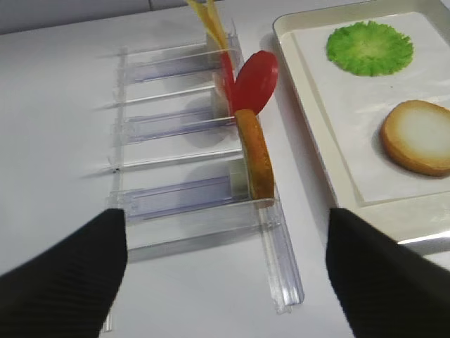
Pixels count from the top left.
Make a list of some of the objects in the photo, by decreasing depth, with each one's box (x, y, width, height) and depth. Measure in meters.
1. green toy lettuce: [326, 21, 87, 56]; 0.494 m
2. toy bread bun: [380, 100, 70, 77]; 0.385 m
3. white tray: [274, 0, 176, 242]; 0.349 m

